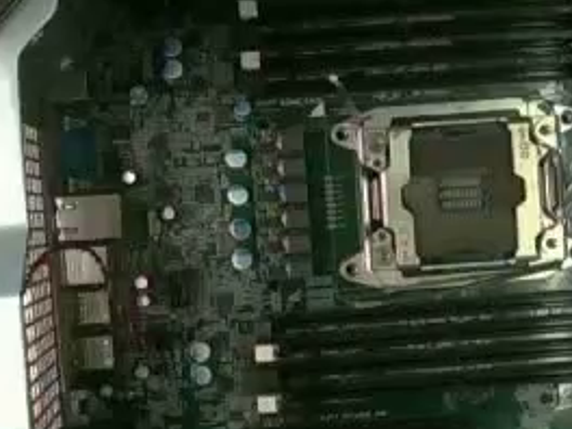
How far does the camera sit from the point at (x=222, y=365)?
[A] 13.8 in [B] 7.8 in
A
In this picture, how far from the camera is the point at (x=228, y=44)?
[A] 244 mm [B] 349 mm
B
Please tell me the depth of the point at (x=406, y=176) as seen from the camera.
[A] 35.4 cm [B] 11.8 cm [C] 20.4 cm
A
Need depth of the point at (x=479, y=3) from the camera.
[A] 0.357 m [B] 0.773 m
A
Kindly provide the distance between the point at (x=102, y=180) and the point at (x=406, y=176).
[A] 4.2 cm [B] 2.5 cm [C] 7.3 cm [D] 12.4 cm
D
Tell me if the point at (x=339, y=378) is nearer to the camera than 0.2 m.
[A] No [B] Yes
A
